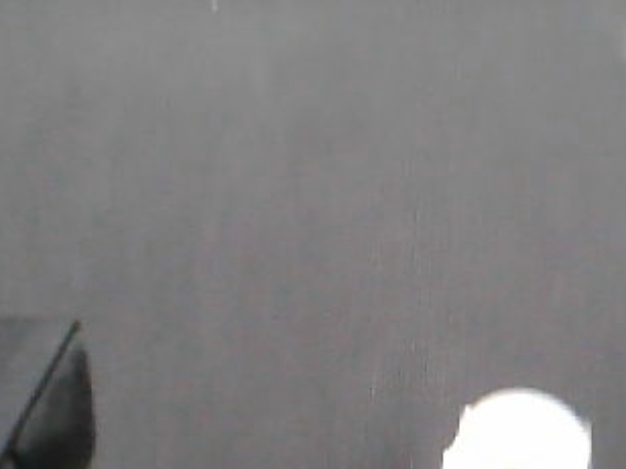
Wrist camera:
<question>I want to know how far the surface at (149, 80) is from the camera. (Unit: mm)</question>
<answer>704</answer>
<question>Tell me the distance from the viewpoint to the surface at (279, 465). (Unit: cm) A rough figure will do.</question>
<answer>46</answer>
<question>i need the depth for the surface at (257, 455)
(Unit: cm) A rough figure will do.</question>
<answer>46</answer>
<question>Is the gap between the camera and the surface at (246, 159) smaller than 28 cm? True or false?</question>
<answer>False.</answer>
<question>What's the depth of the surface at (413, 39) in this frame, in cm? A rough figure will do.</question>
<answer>72</answer>
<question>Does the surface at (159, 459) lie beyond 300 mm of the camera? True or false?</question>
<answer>True.</answer>
